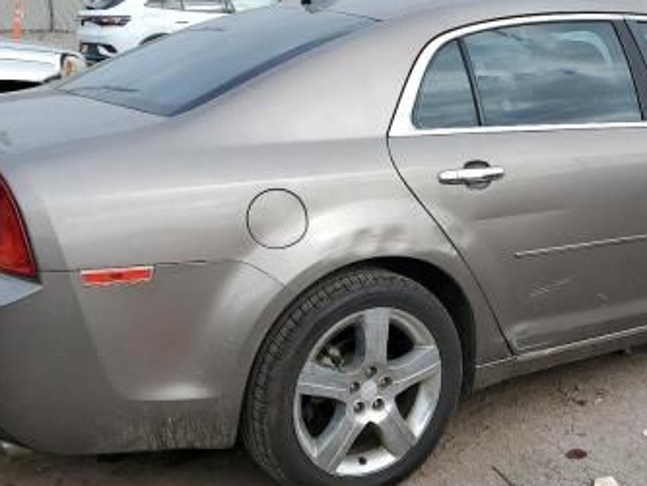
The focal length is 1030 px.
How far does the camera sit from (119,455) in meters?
3.66

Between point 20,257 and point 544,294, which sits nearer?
point 20,257

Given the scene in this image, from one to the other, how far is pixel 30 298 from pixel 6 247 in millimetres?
170

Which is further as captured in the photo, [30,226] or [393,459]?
[393,459]

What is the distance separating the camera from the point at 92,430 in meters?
2.95

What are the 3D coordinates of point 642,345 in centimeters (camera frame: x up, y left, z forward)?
(-43, -133, 423)

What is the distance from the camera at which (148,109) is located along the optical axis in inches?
130

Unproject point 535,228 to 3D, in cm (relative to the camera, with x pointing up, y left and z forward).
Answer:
(5, -72, 345)

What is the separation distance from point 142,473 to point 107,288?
0.95m

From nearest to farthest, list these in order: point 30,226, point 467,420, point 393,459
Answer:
point 30,226 → point 393,459 → point 467,420

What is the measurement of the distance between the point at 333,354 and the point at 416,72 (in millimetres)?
955

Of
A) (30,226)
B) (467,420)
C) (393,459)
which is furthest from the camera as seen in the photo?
(467,420)

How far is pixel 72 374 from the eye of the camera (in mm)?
2872

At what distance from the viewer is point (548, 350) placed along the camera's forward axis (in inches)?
143

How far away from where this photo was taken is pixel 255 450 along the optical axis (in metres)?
3.12

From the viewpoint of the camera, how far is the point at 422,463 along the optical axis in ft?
11.2

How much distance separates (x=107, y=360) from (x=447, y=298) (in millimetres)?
1130

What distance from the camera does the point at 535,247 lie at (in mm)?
3467

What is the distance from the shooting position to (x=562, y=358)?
3704mm

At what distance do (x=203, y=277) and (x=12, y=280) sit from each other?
50 centimetres

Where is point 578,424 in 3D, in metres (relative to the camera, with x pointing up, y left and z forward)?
(-0.68, -0.95, 3.80)

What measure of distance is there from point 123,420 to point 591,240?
1.71m

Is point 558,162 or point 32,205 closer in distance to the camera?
point 32,205
